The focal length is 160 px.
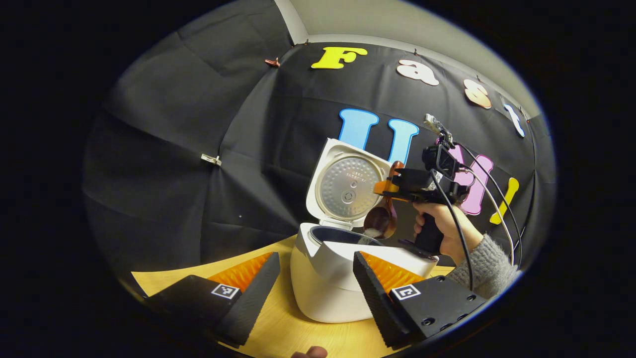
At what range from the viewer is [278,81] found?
28.60 inches

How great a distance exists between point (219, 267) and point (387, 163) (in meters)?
0.525

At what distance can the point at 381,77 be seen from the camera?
23.11 inches

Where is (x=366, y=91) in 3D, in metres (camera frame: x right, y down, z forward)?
(0.224, -0.480, 0.602)

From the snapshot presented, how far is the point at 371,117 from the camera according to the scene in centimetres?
58.9

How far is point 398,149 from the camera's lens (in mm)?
557

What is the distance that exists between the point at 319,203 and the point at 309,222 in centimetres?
32.2

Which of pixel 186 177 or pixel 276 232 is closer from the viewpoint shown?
pixel 186 177

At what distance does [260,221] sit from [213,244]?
0.893 ft

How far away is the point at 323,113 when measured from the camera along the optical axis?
2.121 feet

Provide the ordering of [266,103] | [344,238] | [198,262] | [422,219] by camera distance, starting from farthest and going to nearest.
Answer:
[266,103], [198,262], [344,238], [422,219]

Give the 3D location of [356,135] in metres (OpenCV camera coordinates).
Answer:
(0.155, -0.216, 0.604)

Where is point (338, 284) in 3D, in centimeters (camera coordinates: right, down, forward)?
(2.4, 13.8, 15.2)

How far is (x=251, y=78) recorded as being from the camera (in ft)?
1.986

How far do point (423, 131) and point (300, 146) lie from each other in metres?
0.540

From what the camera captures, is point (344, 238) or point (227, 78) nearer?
point (344, 238)

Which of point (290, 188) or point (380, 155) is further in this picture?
point (290, 188)

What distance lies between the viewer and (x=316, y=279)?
0.170 metres

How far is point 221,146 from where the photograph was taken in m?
0.584

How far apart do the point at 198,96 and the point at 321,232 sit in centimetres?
70.9

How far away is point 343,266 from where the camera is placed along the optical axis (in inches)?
6.20

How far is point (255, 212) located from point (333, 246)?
0.604 metres

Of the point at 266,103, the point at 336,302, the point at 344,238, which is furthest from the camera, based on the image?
the point at 266,103
